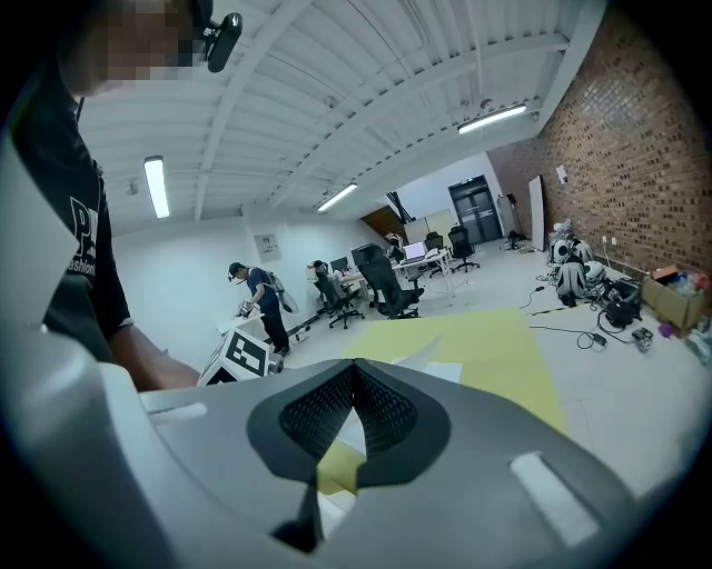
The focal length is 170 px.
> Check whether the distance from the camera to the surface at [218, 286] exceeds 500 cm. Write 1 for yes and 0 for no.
0
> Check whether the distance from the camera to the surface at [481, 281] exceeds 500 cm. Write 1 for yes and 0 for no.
0
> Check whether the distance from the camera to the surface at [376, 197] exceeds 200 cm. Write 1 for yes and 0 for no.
1
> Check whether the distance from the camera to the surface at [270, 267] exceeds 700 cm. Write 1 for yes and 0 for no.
0
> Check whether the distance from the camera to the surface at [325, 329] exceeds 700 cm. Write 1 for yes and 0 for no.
0
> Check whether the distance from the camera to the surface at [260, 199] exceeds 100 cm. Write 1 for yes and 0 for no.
1
